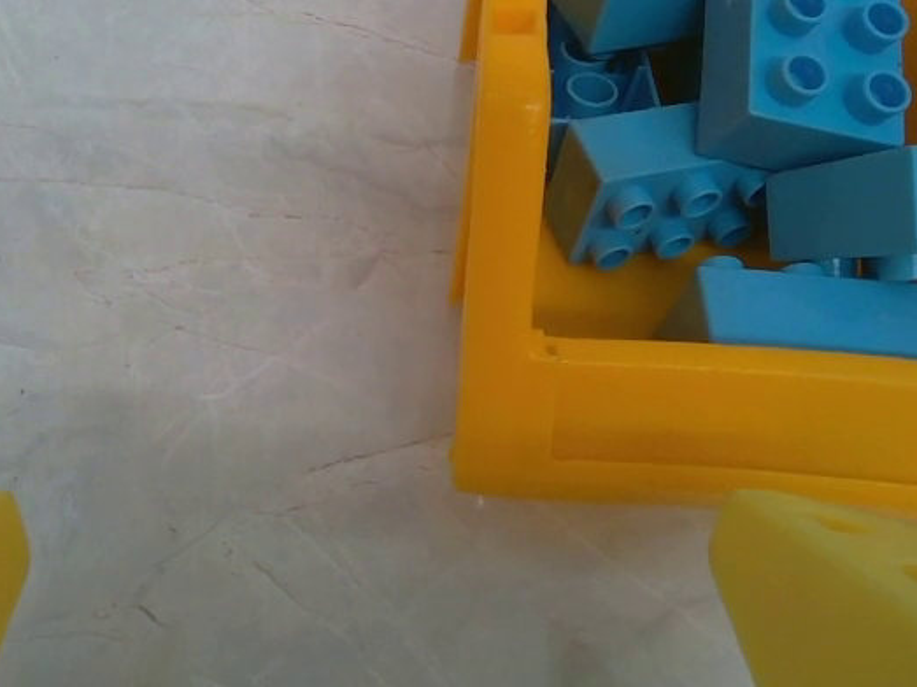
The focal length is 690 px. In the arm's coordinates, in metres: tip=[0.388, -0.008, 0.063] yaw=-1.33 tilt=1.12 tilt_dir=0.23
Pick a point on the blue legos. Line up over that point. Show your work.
Blue legos: pixel (793, 21)
Going straight down, the gripper lands at: (363, 607)
Gap right in the picture ≈ 0.084 m
Gap up in the picture ≈ 0.091 m
Picture right, in the arm's axes = (cos(yaw), sin(yaw)) = (cos(-1.33), sin(-1.33)) = (0.238, -0.971)
Picture up, in the arm's axes = (-sin(yaw), cos(yaw)) = (0.971, 0.238)
Move = gap right * picture right + gap up * picture up = 0.084 * (0.238, -0.971) + 0.091 * (0.971, 0.238) = (0.108, -0.060) m
New position = tip + move = (0.388, -0.008) + (0.108, -0.060) = (0.496, -0.068) m
Distance to move = sqrt(0.108^2 + (-0.060)^2) = 0.124 m
Lined up before the move (within 0.02 m)? 0.124 >= 0.02, so no
